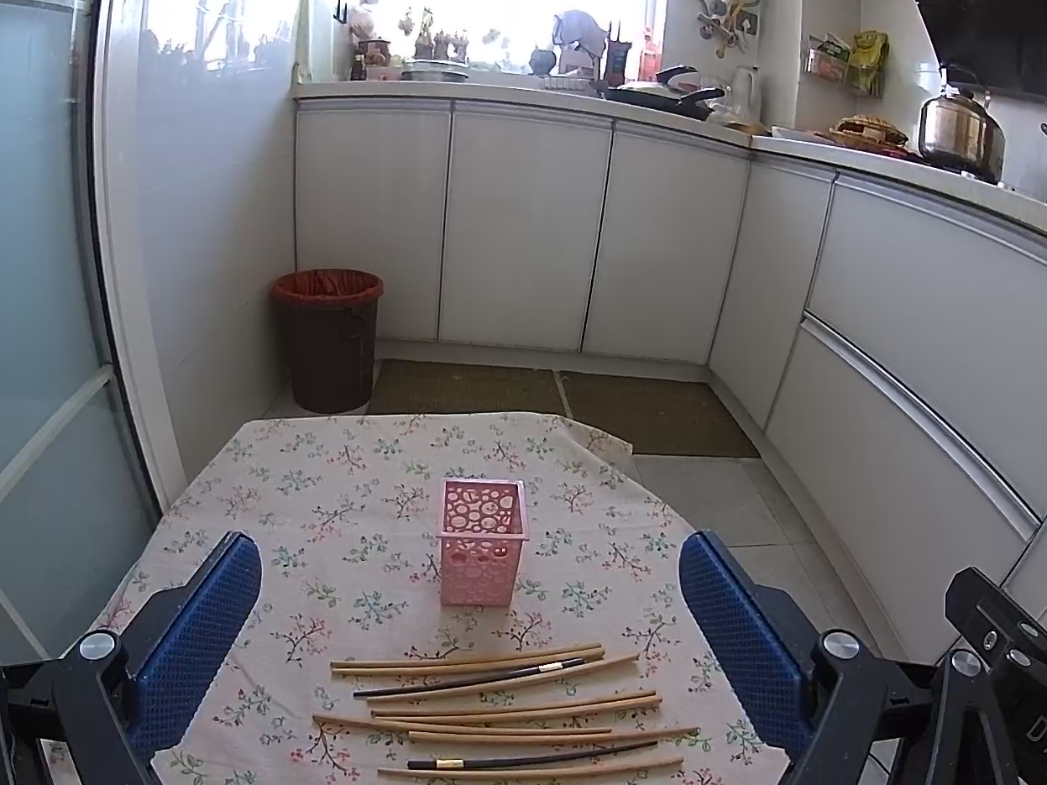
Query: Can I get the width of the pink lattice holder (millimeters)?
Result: 70 millimetres
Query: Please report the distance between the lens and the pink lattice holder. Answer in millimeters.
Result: 437 millimetres
